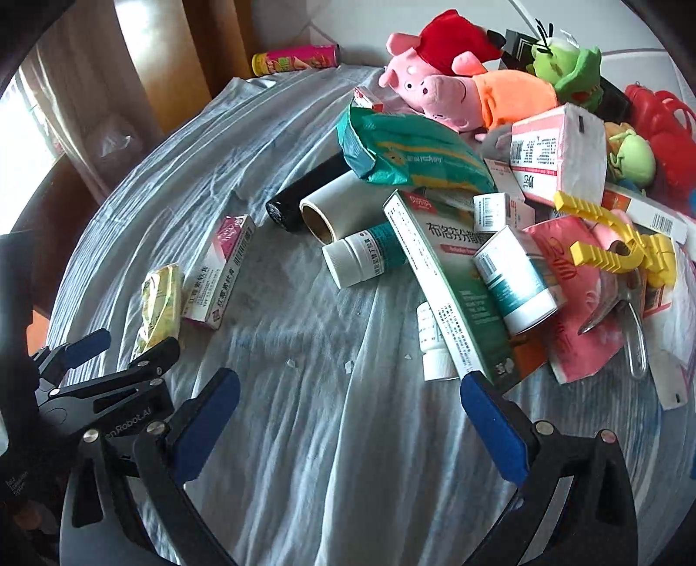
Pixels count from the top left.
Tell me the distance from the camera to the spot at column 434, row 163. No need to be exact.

~18cm

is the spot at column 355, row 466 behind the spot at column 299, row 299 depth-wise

no

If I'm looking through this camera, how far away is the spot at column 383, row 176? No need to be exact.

~18cm

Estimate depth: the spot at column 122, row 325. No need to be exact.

~19cm

